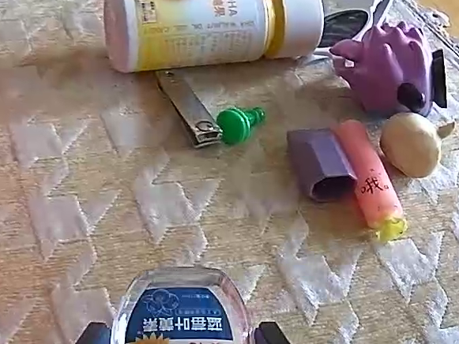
Sweeping the pink tube at x=370, y=184 closer to the white-and-yellow supplement bottle at x=212, y=22: fingers go on which side of the pink tube at x=370, y=184, left or right, in the camera view? Return JSON.
=> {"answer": "right"}
If every pixel's x were replaced by width minus x, which side would the purple tube at x=319, y=164 land on, right or left? Return JSON.
=> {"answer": "left"}
Suppose the white-and-yellow supplement bottle at x=212, y=22 leans over sideways onto the purple tube at x=319, y=164. Which side of the white-and-yellow supplement bottle at x=212, y=22 should be propped, right or left, camera's view? Return JSON.
=> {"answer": "right"}
If y increases upward from the bottom of the image, is the y of the pink tube at x=370, y=184 minus the y of the white-and-yellow supplement bottle at x=212, y=22 positive or negative? Return JSON.
=> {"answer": "negative"}
The purple hedgehog toy would vanish from the frame earliest under a pan in which direction, left or right? Return JSON.
=> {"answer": "left"}
